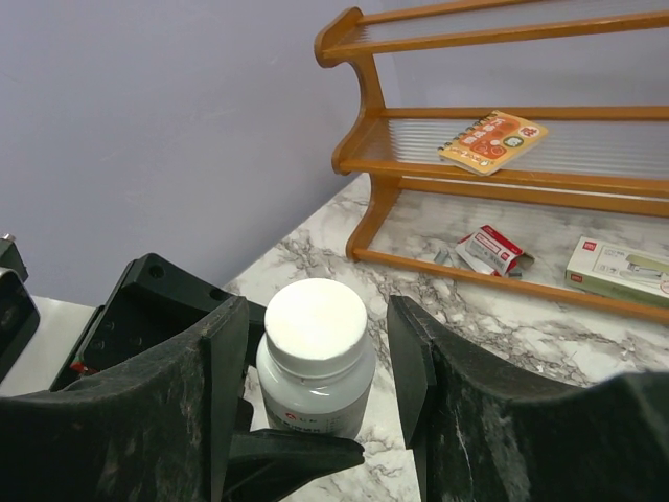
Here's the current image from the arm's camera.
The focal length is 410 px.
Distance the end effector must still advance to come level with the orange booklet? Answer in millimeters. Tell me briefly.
323 mm along the approach axis.

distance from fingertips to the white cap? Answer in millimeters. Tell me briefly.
Close to 7 mm.

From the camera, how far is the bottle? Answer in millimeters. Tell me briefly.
143 mm, roughly.

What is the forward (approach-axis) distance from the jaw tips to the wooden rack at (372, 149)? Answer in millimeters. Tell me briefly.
Close to 388 mm.

